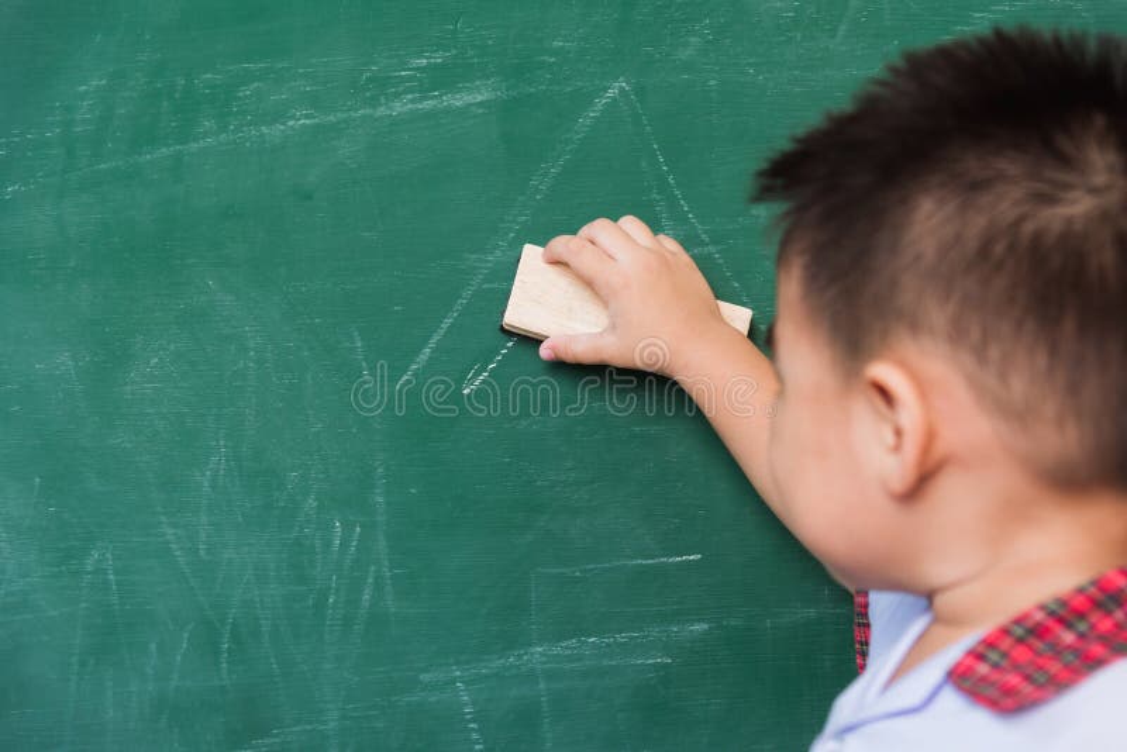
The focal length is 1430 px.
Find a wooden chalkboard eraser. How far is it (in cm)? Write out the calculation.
Position in the image: (569, 300)
Edge pixels: (510, 295), (750, 320)
Size in the image = sqrt((750 - 510)^2 + (320 - 295)^2) = 241 px
Actual size ≈ 13.0 cm
Depth = focal length * actual size / size in the image = 1430 * 13.0 / 241 = 77.1 cm
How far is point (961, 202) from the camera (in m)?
0.558
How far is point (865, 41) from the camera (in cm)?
81.2
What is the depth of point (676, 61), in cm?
80.4
